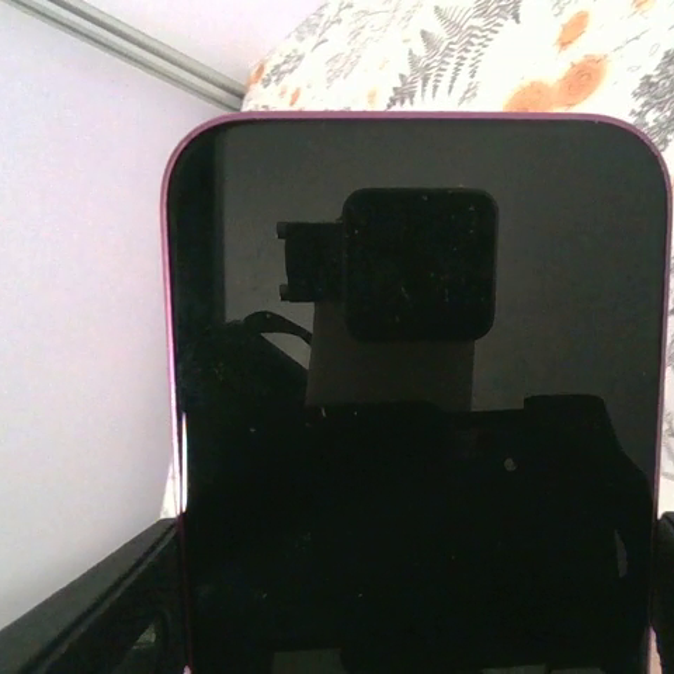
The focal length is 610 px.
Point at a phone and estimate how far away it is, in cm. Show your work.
Position in the image: (419, 259)
Opposite edges: (176, 393), (660, 393)
Size in the image = 660 − 176 = 484 px
Physical size ≈ 6.7 cm
Distance from the camera = focal length × physical size ÷ size in the image = 610 × 6.7 ÷ 484 = 8.4 cm
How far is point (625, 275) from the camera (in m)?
0.082
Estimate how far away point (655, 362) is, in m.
0.084
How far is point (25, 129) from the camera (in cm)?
65.2
